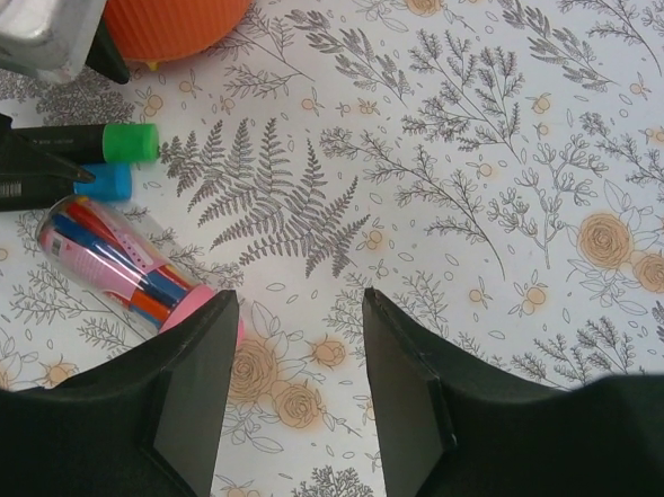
Q1. Check the distance from my fingertips to the cap at x=129, y=142. Round it. Spell it out.
A1. Twenty centimetres.

